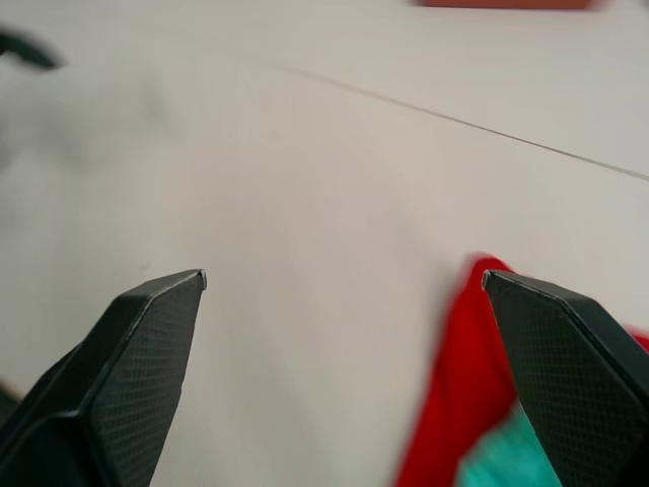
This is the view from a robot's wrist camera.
Compute the depth of point (x=187, y=293) in camera coordinates. (in cm) Leave out the unit. Answer: 8.9
How far off is point (x=431, y=378) from whoever took this picture (cm)? Leave out the unit. Answer: 24.8
What depth does the camera see point (x=164, y=342) at (cm)? Leave out the unit. Answer: 7.6
What's the distance to point (x=583, y=436) from the camera position (cm)? Leave out the unit. Answer: 6.4
What is the Euclidean distance between point (x=431, y=378) and point (x=164, y=342) (cm)? Leave out the unit. Answer: 20.8
Report the depth value at point (x=139, y=387). (in cm) Leave out the unit. Answer: 6.6
Depth reading at point (x=574, y=312) (cm)? Leave out the unit. Answer: 6.8
Distance of point (x=589, y=471) from the lens (cm)? Leave out the unit. Answer: 6.2
